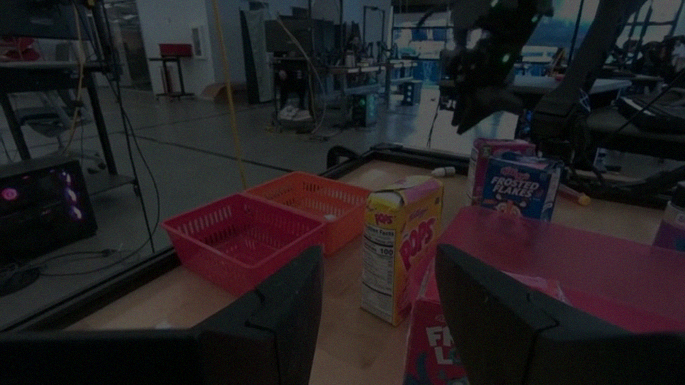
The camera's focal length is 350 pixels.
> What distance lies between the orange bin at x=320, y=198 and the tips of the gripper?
About 410 millimeters
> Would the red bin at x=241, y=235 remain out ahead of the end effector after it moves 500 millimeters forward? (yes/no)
No
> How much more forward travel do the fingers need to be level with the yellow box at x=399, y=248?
About 160 millimeters
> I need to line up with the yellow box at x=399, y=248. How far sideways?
34 millimeters right
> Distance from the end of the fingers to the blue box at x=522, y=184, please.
About 340 millimeters
